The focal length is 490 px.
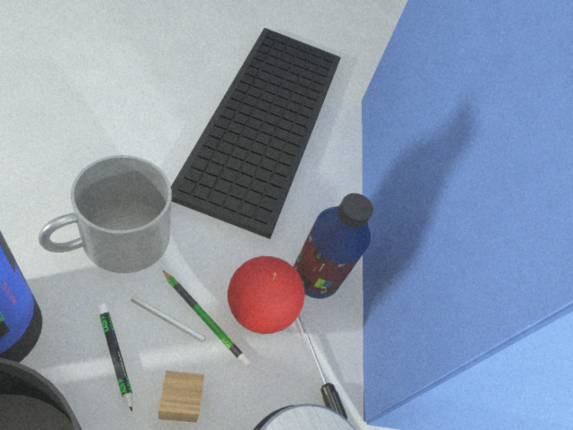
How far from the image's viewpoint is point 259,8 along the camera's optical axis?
811mm

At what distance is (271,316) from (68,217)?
210 millimetres

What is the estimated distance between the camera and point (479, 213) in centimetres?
33.7

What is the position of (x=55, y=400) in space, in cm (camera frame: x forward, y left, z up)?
(38.6, 18.3, -14.8)

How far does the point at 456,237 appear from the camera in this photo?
0.364 m

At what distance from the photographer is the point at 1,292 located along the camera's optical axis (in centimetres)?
35.3

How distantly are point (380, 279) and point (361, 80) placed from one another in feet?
1.257

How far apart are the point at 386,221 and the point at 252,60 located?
13.26 inches

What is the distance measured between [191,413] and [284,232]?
0.768ft

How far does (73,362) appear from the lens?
44.9 cm

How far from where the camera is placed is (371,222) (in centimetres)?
57.6

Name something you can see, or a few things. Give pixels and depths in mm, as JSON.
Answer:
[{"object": "screwdriver", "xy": [327, 388], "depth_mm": 472}, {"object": "mug", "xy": [117, 207], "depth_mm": 543}, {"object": "pen", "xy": [115, 354], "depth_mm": 452}, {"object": "cube", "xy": [181, 396], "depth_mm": 421}]

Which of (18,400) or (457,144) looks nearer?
(457,144)

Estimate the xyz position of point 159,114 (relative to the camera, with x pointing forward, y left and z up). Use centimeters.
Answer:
(63.7, 16.6, 13.2)

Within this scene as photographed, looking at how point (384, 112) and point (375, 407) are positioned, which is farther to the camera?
point (384, 112)

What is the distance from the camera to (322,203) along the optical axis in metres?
0.614

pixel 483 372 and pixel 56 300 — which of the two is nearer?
pixel 483 372

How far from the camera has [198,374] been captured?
1.424 ft
